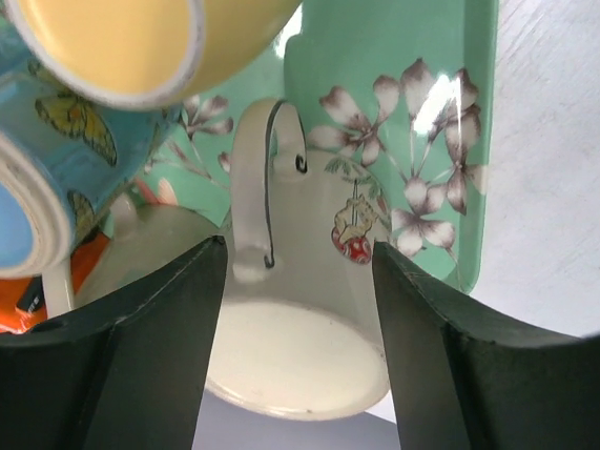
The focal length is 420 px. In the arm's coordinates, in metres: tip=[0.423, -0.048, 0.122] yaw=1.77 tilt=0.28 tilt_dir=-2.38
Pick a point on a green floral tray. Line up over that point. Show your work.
Green floral tray: pixel (397, 50)
Where the gripper would land: (333, 122)
Gap right in the image ≈ 0.032 m
Gap up in the image ≈ 0.041 m
Image right, in the arm's axes = (cos(yaw), sin(yaw)) = (cos(1.77), sin(1.77)) = (-0.198, 0.980)
Image up, in the arm's axes = (-sin(yaw), cos(yaw)) = (-0.980, -0.198)
Move = gap right × image right + gap up × image up = 0.032 × (-0.198, 0.980) + 0.041 × (-0.980, -0.198) = (-0.047, 0.023) m
Goal = tip + move = (0.423, -0.048) + (-0.047, 0.023) = (0.376, -0.025) m
Length of the move = √((-0.047)² + 0.023²) = 0.052 m
Already lined up (within 0.02 m)? 0.052 ≥ 0.02, so no
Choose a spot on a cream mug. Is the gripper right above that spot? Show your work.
Cream mug: pixel (303, 355)
Where the gripper would land: (333, 122)
Gap right in the image ≈ 0.003 m
Gap up in the image ≈ -0.058 m
Image right, in the arm's axes = (cos(yaw), sin(yaw)) = (cos(1.77), sin(1.77)) = (-0.198, 0.980)
Image up, in the arm's axes = (-sin(yaw), cos(yaw)) = (-0.980, -0.198)
Move = gap right × image right + gap up × image up = 0.003 × (-0.198, 0.980) + (-0.058) × (-0.980, -0.198) = (0.056, 0.014) m
Goal = tip + move = (0.423, -0.048) + (0.056, 0.014) = (0.479, -0.034) m
Length of the move = √(0.056² + 0.014²) = 0.058 m
Lined up (within 0.02 m)? 0.058 ≥ 0.02, so no
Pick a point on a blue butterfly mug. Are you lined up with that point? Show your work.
Blue butterfly mug: pixel (29, 187)
Where the gripper would land: (333, 122)
Gap right in the image ≈ -0.086 m
Gap up in the image ≈ 0.027 m, ignoring height (the point only appears below the landing spot because of the viewpoint)
Image right, in the arm's axes = (cos(yaw), sin(yaw)) = (cos(1.77), sin(1.77)) = (-0.198, 0.980)
Image up, in the arm's axes = (-sin(yaw), cos(yaw)) = (-0.980, -0.198)
Move = gap right × image right + gap up × image up = -0.086 × (-0.198, 0.980) + 0.027 × (-0.980, -0.198) = (-0.009, -0.090) m
Goal = tip + move = (0.423, -0.048) + (-0.009, -0.090) = (0.414, -0.138) m
Length of the move = √((-0.009)² + (-0.090)²) = 0.090 m
Lined up (within 0.02 m)? 0.090 ≥ 0.02, so no
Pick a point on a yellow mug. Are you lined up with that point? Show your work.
Yellow mug: pixel (124, 8)
Where the gripper would land: (333, 122)
Gap right in the image ≈ -0.043 m
Gap up in the image ≈ 0.080 m
Image right, in the arm's axes = (cos(yaw), sin(yaw)) = (cos(1.77), sin(1.77)) = (-0.198, 0.980)
Image up, in the arm's axes = (-sin(yaw), cos(yaw)) = (-0.980, -0.198)
Move = gap right × image right + gap up × image up = -0.043 × (-0.198, 0.980) + 0.080 × (-0.980, -0.198) = (-0.070, -0.058) m
Goal = tip + move = (0.423, -0.048) + (-0.070, -0.058) = (0.353, -0.106) m
Length of the move = √((-0.070)² + (-0.058)²) = 0.091 m
Lined up (within 0.02 m)? 0.091 ≥ 0.02, so no
